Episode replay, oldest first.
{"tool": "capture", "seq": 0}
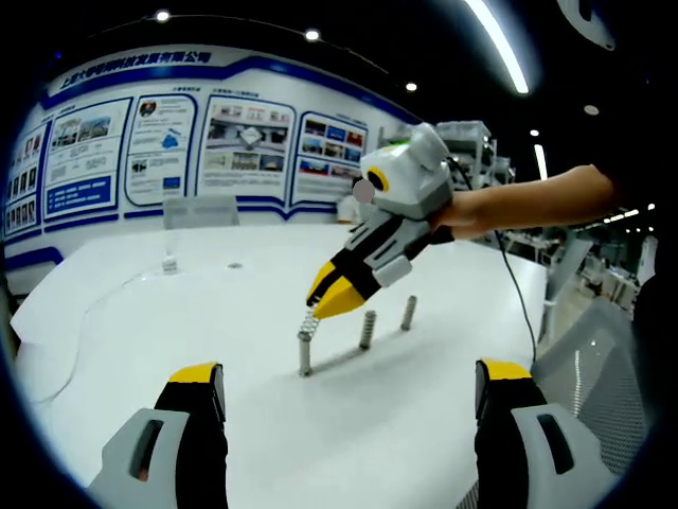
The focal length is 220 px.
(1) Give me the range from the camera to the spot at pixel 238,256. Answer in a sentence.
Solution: That's 0.594 m.
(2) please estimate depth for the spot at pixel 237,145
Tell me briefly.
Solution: Maybe 1.789 m.
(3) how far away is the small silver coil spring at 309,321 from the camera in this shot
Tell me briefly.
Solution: Approximately 0.213 m.
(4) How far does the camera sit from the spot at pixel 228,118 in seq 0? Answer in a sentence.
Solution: The depth is 1.625 m.
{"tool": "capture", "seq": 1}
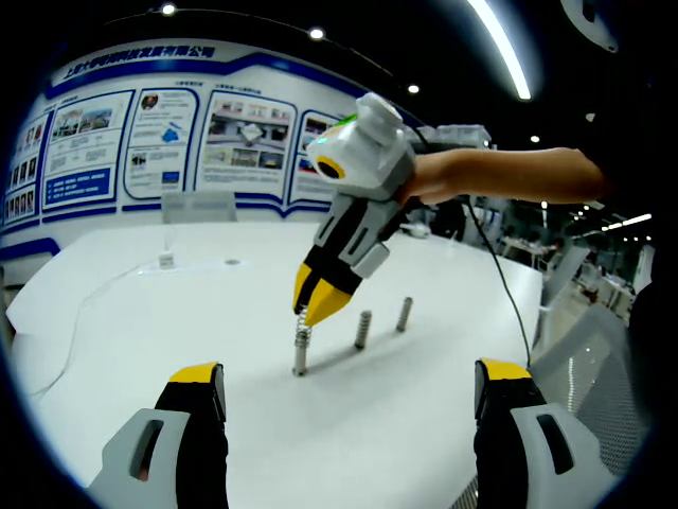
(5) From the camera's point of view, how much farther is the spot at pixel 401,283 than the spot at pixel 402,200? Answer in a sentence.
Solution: It's 0.375 m farther away.
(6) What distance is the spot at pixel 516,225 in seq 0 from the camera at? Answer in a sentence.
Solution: I'd say 0.192 m.
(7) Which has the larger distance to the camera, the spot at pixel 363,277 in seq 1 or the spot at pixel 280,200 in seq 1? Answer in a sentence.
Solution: The spot at pixel 280,200 in seq 1 is further.
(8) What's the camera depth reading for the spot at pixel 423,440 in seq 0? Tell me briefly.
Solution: About 0.152 m from the camera.
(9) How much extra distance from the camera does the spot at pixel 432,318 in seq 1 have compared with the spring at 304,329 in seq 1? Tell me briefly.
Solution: 0.189 m, approximately.
